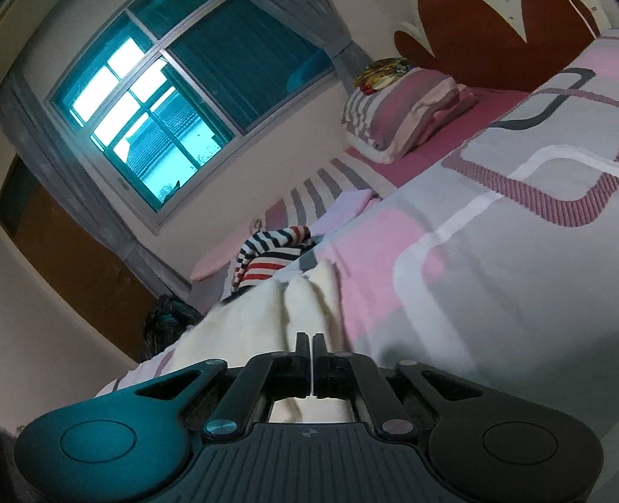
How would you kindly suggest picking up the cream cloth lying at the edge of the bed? Pinch a fold of the soft fabric gently between the fingers and lift it slowly so it doesn't snag or drag other items along.
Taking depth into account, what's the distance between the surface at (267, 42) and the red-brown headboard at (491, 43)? about 4.4ft
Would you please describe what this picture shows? The picture shows a tilted view of a bedroom with patterned bedding, pillows and folded cloths, a window with grey curtains, and a dark gripper at the bottom edge.
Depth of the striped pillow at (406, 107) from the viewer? about 3.5ft
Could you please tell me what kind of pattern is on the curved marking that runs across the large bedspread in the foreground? The bedspread has broad curving bands in white, dark grey and ribbed maroon over grey and pink areas.
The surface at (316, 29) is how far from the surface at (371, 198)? about 4.0ft
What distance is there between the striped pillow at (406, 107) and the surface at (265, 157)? about 3.3ft
